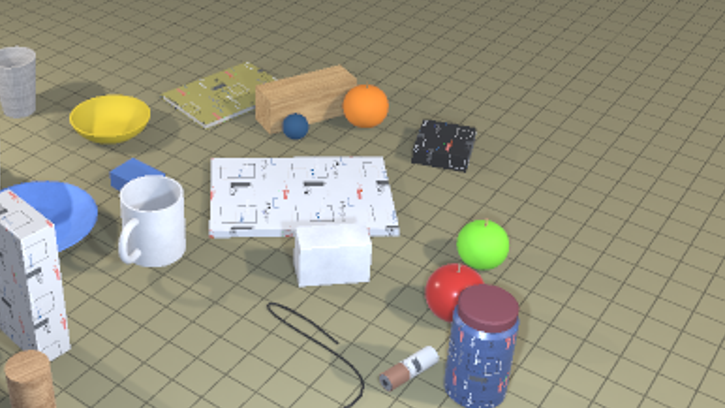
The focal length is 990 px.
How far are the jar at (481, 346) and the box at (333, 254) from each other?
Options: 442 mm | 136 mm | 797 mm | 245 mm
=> 245 mm
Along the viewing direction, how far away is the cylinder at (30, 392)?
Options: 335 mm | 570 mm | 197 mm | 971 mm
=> 971 mm
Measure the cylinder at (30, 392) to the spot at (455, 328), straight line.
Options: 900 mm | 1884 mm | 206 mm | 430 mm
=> 430 mm
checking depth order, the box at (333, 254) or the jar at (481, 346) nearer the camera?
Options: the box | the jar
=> the jar
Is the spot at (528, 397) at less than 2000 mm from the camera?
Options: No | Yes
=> Yes
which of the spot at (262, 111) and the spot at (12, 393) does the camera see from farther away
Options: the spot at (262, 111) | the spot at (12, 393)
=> the spot at (262, 111)
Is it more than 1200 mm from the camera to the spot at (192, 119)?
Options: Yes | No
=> Yes
